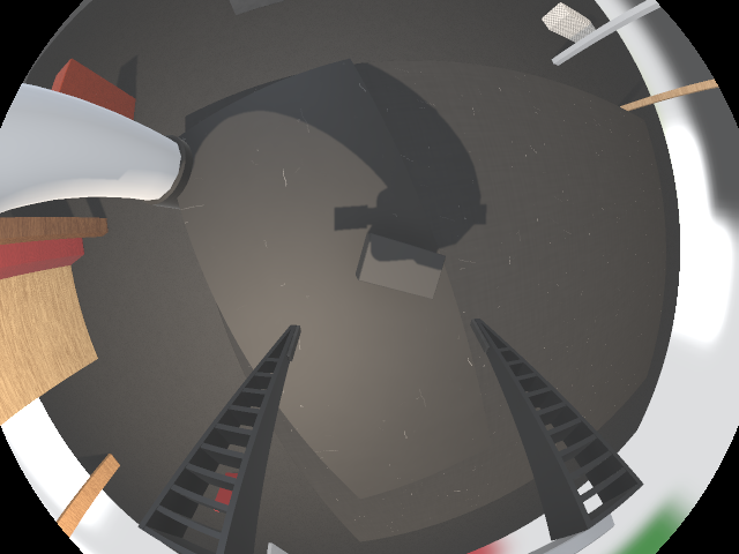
1. In terms of depth, which comes first from the camera: the box at pixel column 400, row 266 or the spot at pixel column 431, row 375?
the box at pixel column 400, row 266
2. I'd like to know the distance between the spot at pixel column 473, row 242 and the box at pixel column 400, row 266.
~4.6 inches
3. distance camera the spot at pixel column 473, row 242
Looks like 11.1 inches.
4. Along the viewing direction, how far away is the spot at pixel column 559, row 364?
It's about 13.3 inches away.
5. Check which of the spot at pixel column 353, row 8 and the spot at pixel column 505, row 83 is farther from the camera.
Looks like the spot at pixel column 353, row 8.
6. What depth does the camera see the spot at pixel column 330, row 513 at?
Estimated at 46.8 inches.
7. The spot at pixel column 196, row 267 — depth?
About 34.3 inches.
8. If I drew a straight line from the spot at pixel column 505, row 83 to the spot at pixel column 559, row 364, how long would it be?
Straight line: 18.9 inches.
